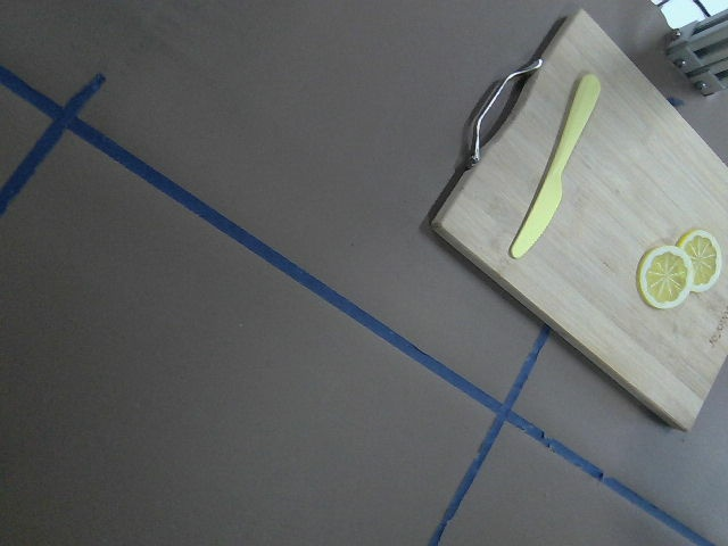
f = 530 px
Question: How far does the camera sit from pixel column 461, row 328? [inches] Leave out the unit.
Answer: 17.4

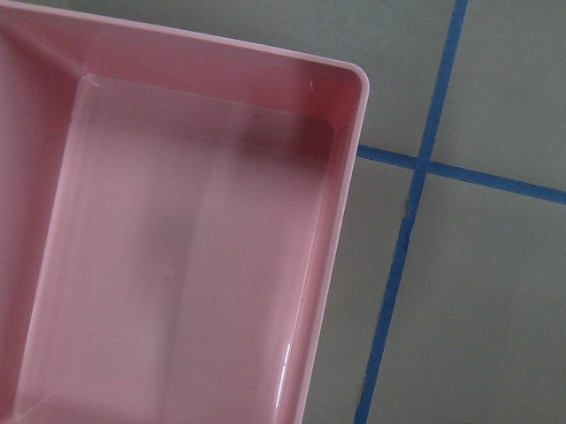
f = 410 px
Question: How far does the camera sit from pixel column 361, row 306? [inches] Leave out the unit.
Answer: 13.3

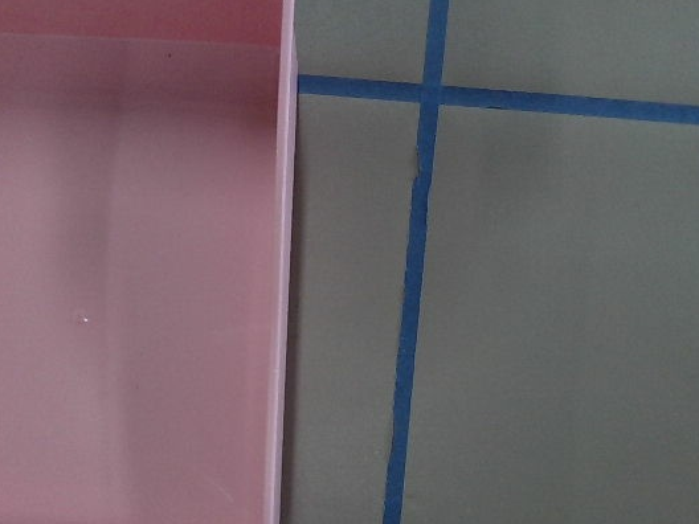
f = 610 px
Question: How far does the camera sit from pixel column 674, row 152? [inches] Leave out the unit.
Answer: 13.2

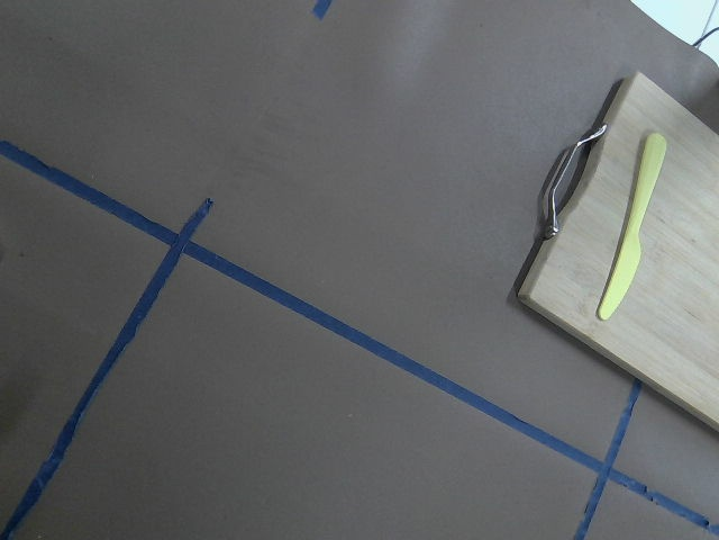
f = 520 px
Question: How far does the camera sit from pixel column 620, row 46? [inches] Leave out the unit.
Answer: 19.1

